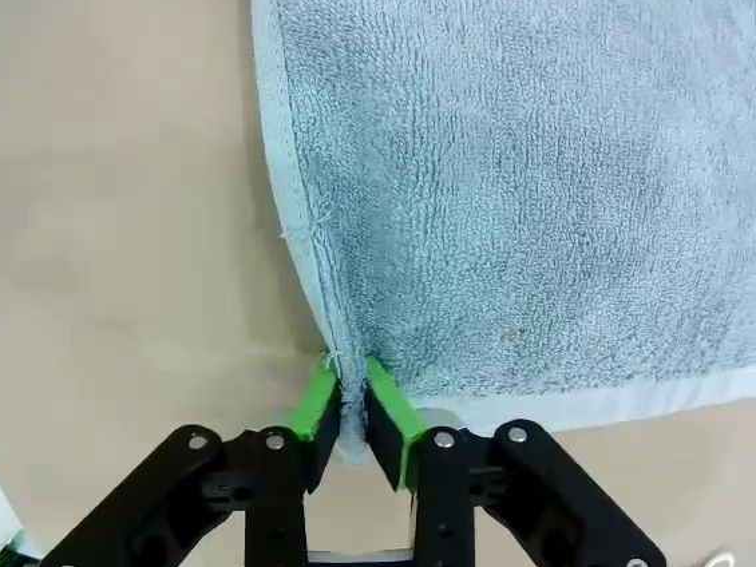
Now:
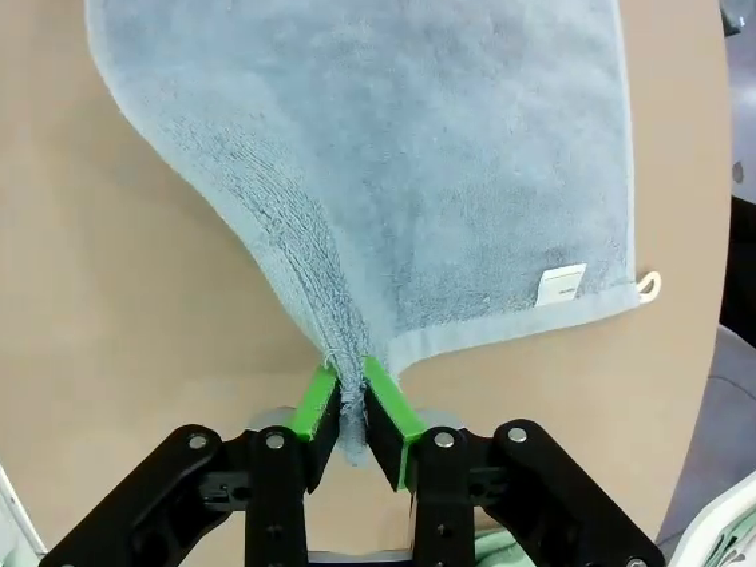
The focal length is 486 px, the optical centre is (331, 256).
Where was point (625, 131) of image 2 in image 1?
out of view
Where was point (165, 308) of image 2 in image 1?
[271, 313]
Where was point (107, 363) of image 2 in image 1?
[157, 388]
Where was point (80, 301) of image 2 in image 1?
[114, 284]
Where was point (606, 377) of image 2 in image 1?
out of view
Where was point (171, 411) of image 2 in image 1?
hidden
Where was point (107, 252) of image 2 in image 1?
[170, 200]
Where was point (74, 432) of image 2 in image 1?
[98, 472]
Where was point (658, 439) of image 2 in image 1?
out of view
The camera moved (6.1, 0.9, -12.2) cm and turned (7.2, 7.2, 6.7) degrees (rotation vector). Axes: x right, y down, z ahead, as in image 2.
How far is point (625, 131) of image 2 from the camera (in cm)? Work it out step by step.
Match in image 1: out of view, so can't triangulate
Estimated depth ≈ 27.8 cm
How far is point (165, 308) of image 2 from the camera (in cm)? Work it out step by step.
Match in image 1: (271, 313)
Lens distortion: too large to triangulate
Estimated depth ≈ 26.1 cm
